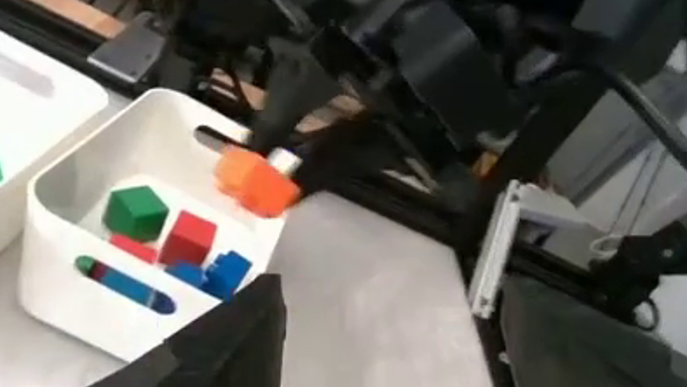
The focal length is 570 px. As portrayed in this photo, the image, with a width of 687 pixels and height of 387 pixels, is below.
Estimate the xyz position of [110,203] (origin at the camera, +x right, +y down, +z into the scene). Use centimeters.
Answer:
(-16.3, 0.7, 39.1)

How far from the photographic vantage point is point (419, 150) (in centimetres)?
29.9

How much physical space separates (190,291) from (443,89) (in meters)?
0.161

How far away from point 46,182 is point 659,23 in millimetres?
306

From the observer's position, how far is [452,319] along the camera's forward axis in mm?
540

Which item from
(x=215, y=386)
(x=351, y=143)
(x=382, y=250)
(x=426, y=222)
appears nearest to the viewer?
(x=215, y=386)

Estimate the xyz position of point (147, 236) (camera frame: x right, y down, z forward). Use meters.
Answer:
(-0.141, 0.031, 0.400)

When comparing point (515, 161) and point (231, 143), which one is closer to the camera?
point (231, 143)

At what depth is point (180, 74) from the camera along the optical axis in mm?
557

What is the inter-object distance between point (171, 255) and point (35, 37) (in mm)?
293

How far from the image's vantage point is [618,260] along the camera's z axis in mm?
719

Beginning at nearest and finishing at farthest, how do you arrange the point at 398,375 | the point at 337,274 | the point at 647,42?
the point at 647,42, the point at 398,375, the point at 337,274

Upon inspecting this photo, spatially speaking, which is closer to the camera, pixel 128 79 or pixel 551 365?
pixel 551 365

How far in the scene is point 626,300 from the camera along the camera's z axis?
724 mm

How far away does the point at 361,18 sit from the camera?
268mm

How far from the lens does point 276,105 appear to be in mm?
280

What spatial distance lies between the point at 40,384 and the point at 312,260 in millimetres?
252

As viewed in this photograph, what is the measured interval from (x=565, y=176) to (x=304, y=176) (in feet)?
3.967

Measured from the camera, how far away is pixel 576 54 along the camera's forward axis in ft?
0.839

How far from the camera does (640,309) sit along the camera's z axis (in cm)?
73.2

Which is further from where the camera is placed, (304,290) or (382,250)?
(382,250)

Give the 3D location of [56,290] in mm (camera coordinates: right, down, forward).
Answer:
(-154, 52, 298)

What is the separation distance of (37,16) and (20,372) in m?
0.412
